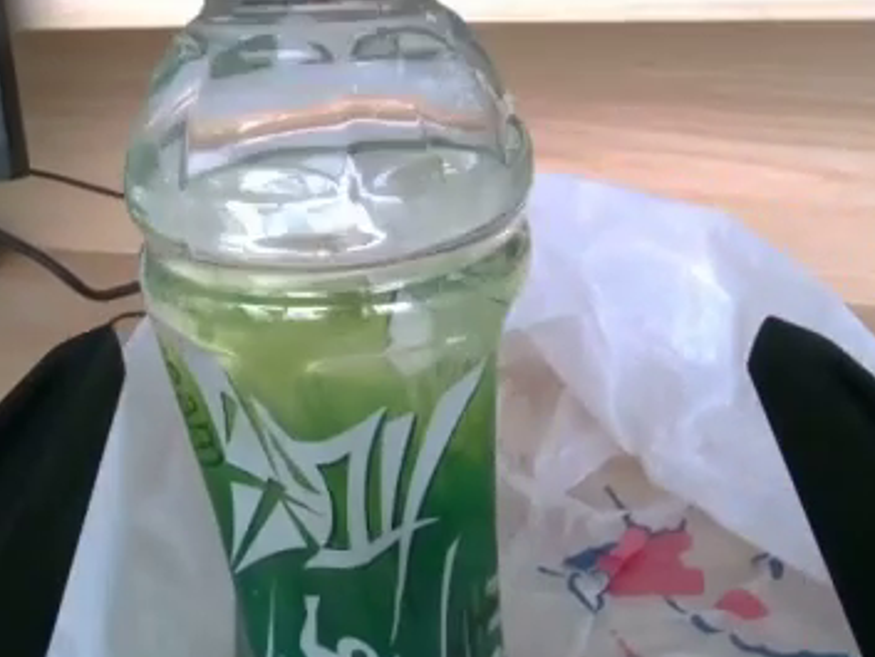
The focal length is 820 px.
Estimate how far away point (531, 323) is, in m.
0.301
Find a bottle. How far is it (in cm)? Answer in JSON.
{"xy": [338, 435], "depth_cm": 14.0}
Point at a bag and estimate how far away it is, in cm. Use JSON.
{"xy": [687, 330], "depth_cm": 29.7}
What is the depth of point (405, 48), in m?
0.115
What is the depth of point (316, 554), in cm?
15.9
